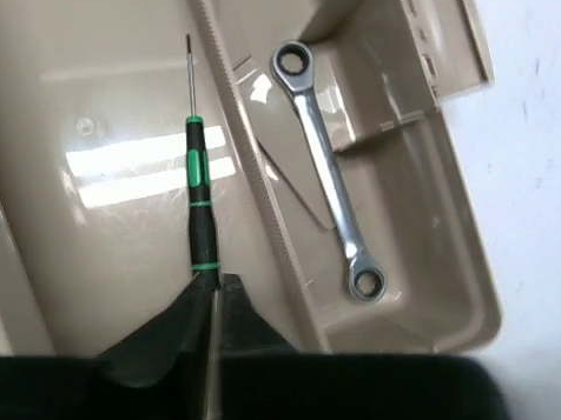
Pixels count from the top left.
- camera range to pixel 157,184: 0.260 m
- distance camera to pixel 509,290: 0.447 m
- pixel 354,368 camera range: 0.034 m
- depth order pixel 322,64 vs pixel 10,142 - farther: pixel 322,64
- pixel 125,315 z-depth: 0.255 m
